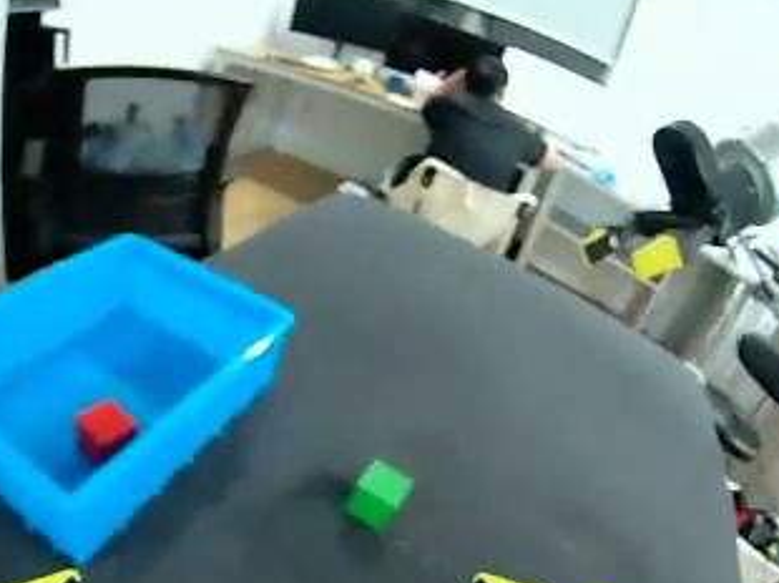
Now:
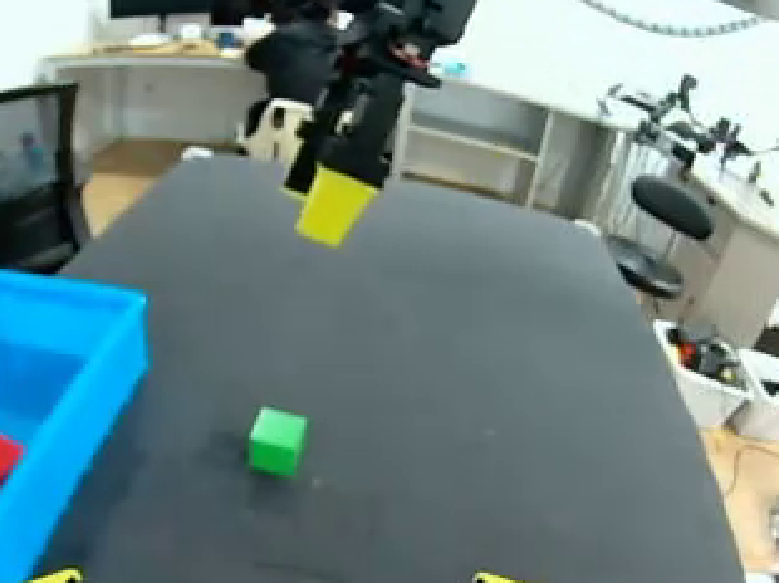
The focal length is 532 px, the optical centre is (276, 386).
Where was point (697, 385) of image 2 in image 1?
[743, 550]
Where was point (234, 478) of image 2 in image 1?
[328, 517]
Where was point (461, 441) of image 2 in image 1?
[540, 545]
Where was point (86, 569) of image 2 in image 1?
[162, 559]
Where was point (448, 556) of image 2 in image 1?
out of view
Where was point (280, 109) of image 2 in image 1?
[431, 168]
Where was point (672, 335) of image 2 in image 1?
[734, 496]
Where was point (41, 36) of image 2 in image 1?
[220, 30]
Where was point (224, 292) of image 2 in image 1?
[357, 334]
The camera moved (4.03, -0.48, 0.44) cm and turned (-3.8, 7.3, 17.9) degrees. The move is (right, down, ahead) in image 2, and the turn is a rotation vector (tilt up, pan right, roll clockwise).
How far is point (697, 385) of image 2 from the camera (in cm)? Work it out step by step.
Same point in image 1: (743, 550)
Lens distortion: too large to triangulate
Estimated depth ≈ 128.9 cm
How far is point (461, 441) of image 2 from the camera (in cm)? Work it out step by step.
Same point in image 1: (540, 545)
Lens distortion: too large to triangulate
Estimated depth ≈ 38.8 cm
